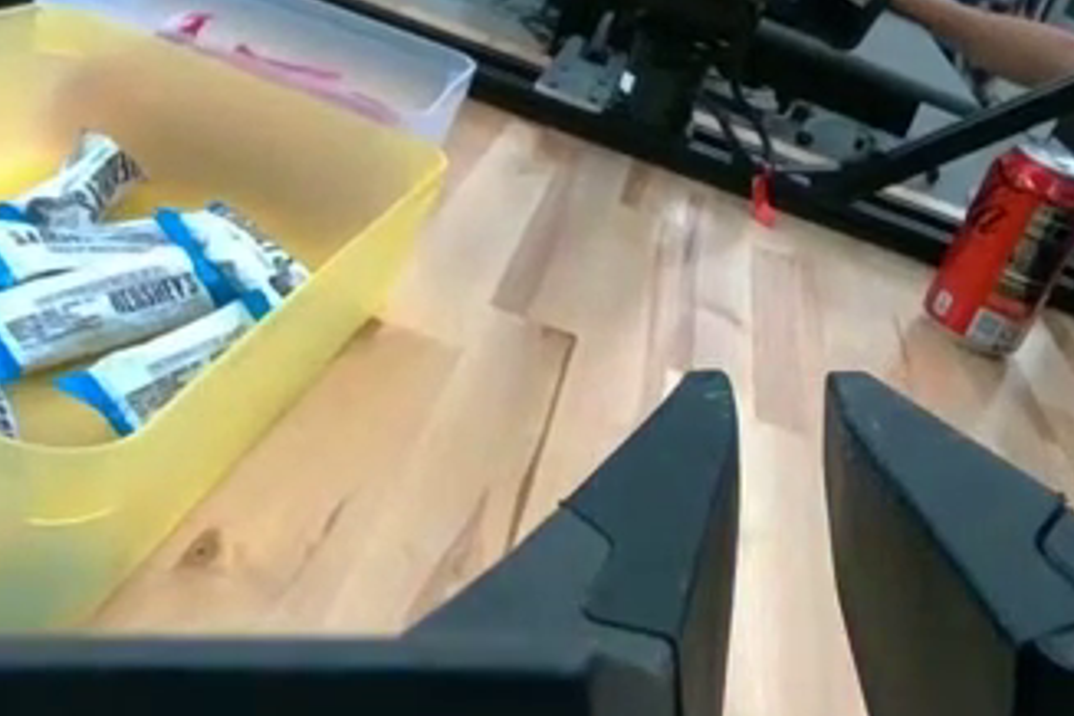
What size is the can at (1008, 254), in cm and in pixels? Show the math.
True span: about 12.7 cm
Endpoints: (964, 341), (1064, 148)
Span in pixels = sqrt((1064 - 964)^2 + (341 - 148)^2) = 217 px
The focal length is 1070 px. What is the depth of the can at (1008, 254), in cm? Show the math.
Depth = focal length * true span / span in pixels = 1070 * 12.7 / 217 = 62.6 cm
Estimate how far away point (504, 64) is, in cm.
78.4
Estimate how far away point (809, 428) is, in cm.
49.1
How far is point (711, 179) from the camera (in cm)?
75.6
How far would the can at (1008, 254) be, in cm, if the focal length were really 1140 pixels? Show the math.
Depth = focal length * true span / span in pixels = 1140 * 12.7 / 217 = 66.7 cm
